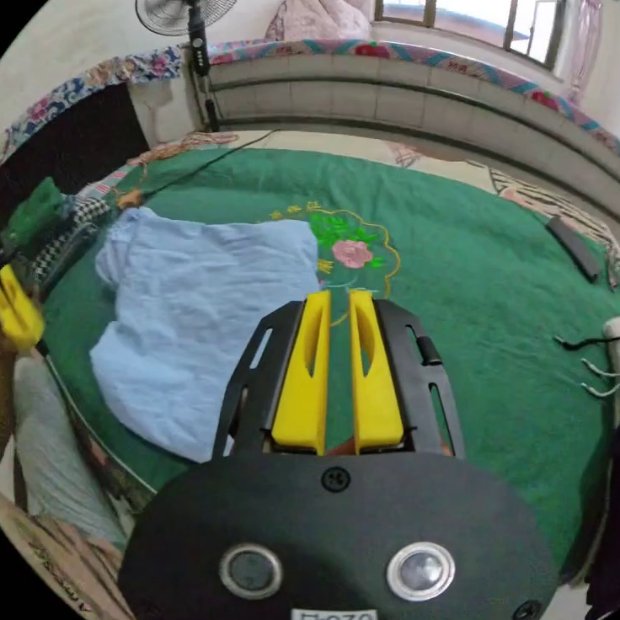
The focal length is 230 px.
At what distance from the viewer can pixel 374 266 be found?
0.418m

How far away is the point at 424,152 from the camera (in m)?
0.663

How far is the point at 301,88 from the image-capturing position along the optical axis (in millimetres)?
980

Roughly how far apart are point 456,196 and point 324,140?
1.809ft

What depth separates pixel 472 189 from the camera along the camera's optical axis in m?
0.495

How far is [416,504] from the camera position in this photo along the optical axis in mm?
38

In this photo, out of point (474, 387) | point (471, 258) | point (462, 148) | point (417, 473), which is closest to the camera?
point (417, 473)

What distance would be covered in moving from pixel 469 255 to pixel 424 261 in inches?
3.92

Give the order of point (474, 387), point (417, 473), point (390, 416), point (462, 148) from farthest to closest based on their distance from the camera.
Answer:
1. point (462, 148)
2. point (474, 387)
3. point (390, 416)
4. point (417, 473)

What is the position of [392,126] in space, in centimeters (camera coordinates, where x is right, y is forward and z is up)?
(42.5, 99.8, 100.6)

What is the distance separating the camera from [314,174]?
58.3 centimetres

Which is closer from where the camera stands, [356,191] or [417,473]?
[417,473]

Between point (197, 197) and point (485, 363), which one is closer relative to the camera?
point (485, 363)

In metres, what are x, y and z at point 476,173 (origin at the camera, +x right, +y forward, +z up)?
(0.549, 0.580, 0.460)

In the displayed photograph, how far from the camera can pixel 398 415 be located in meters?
0.063

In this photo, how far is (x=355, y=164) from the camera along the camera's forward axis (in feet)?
1.942

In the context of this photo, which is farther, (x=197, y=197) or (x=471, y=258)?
(x=197, y=197)

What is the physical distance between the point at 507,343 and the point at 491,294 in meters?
0.097

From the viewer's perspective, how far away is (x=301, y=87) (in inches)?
38.43

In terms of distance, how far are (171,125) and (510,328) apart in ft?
6.684

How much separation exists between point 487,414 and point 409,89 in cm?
141.4

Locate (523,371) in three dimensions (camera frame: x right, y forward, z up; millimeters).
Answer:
(331, 265, -105)

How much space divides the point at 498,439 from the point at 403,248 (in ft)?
1.234
